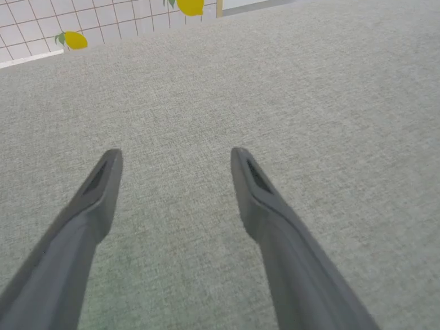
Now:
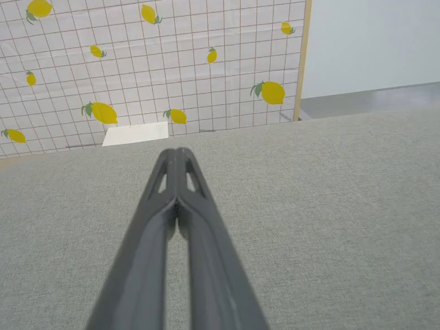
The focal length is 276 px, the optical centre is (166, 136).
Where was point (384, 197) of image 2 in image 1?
[359, 109]
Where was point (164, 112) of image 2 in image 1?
[55, 38]
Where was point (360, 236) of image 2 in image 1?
[337, 186]
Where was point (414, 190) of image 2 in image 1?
[397, 90]
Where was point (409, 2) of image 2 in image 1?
out of view
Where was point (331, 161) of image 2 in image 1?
[269, 62]
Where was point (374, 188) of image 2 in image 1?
[340, 96]
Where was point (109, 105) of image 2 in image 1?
out of view
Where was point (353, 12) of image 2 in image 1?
out of view
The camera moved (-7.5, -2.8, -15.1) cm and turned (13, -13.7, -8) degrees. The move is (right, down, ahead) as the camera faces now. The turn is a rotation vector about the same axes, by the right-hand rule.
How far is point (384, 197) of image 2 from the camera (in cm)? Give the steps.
Match in image 1: (359, 109)
Lens distortion: too large to triangulate
Estimated depth ≈ 28.6 cm
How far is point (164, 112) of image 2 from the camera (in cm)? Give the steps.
Match in image 1: (55, 38)
Lens distortion: small
With the camera's turn undone = (55, 38) rotated by (-13, 13.7, 8) degrees = (139, 99)
Shift in x = 139 - 164 = -25 px
Pixels from centre = 139 - 166 = -27 px
Depth = (focal length × move right - pixels from centre × move ahead) / shift = (276 × (-7.5) - (-27) × (-15.1)) / (-25) = (-2070 - 407.7) / (-25) = -2477.7 / (-25) = 99.1 cm
